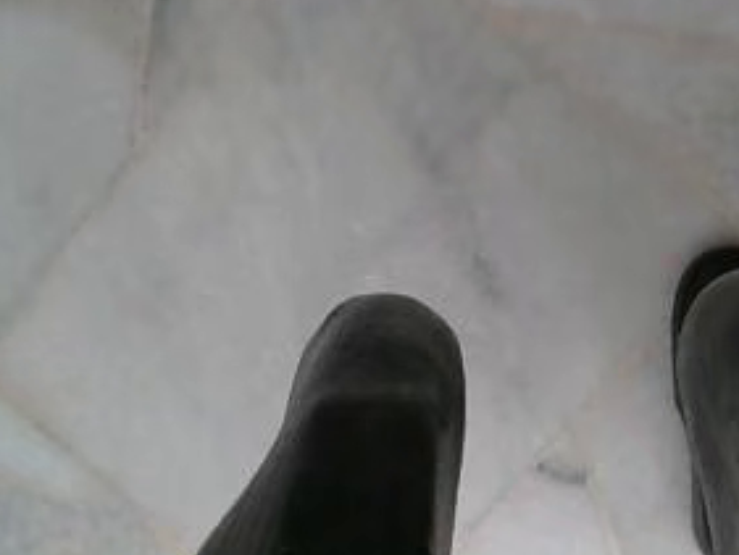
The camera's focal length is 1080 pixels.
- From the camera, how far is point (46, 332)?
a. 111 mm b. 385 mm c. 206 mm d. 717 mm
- d
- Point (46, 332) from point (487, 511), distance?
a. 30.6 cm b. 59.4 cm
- a
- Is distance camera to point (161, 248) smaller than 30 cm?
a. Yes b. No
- b
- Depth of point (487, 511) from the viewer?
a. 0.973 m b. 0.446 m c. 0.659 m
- c
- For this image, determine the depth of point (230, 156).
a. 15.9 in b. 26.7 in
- b
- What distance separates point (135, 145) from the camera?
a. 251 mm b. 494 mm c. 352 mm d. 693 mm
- d
